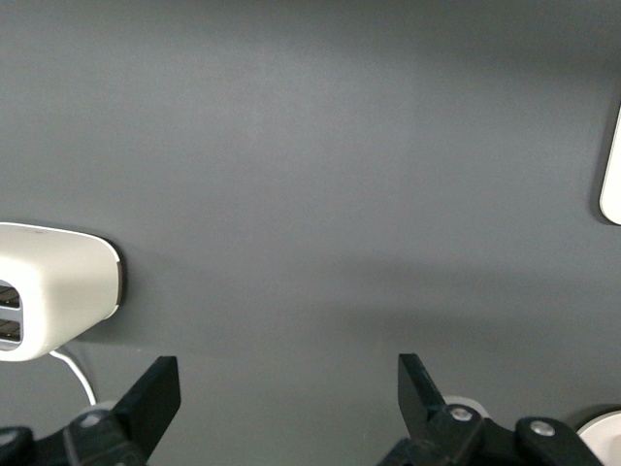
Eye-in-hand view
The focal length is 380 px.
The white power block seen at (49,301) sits 39.8cm from the gripper's fingertips.
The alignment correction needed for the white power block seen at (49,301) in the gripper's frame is 29.6cm left and 3.5cm down.
